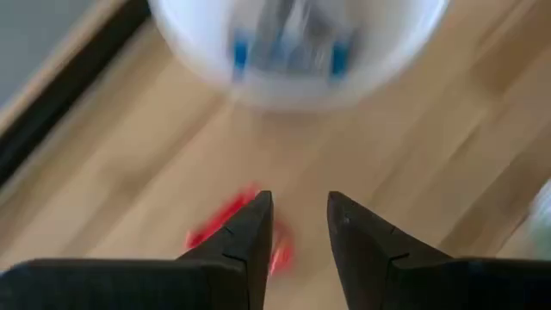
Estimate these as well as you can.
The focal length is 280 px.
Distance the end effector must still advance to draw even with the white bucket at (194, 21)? 6.4cm
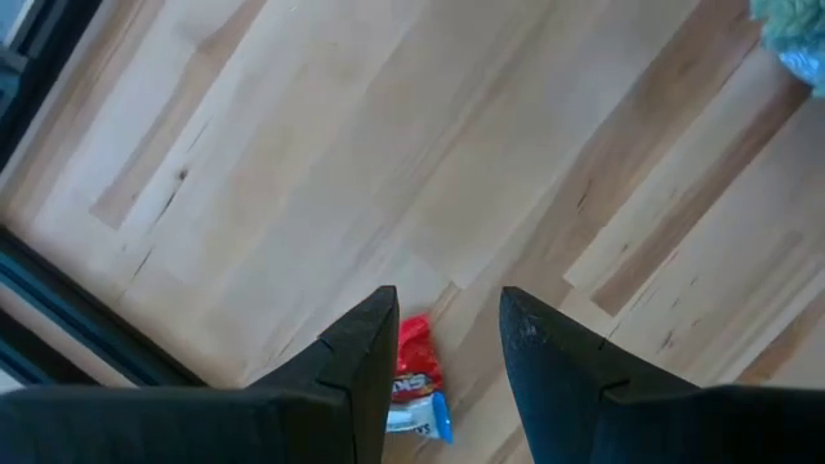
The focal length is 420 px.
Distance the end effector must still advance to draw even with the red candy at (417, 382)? 12.9cm
